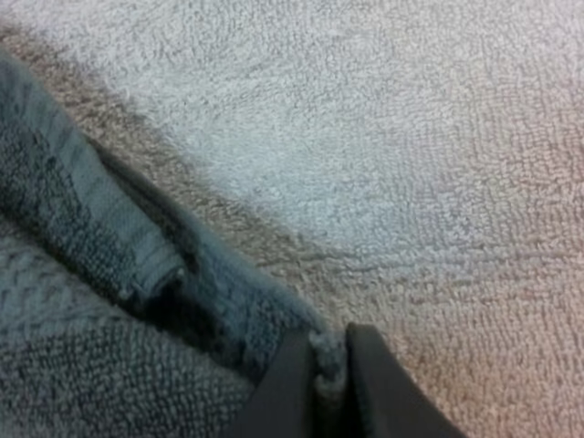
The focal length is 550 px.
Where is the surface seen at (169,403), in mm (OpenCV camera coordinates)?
(-28, 38, 122)

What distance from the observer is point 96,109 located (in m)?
0.191

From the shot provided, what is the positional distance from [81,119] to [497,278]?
14.1 cm

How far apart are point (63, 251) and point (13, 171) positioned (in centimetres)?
3.1

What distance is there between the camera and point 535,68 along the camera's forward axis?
6.84 inches

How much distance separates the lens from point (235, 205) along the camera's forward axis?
0.597ft

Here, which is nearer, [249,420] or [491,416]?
[249,420]

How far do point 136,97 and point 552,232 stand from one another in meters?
0.141

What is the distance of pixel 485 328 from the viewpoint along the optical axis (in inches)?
6.62

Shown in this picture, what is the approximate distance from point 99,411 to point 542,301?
126mm

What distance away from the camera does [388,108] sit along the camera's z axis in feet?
0.586

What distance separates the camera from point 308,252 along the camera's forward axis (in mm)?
177

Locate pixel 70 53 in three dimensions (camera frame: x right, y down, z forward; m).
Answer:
(-0.079, -0.061, 0.195)

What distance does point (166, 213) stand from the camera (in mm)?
160

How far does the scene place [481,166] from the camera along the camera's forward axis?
17.3cm

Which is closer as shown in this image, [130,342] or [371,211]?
[130,342]

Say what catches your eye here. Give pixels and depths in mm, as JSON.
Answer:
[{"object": "terry towel", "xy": [83, 366], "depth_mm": 131}]
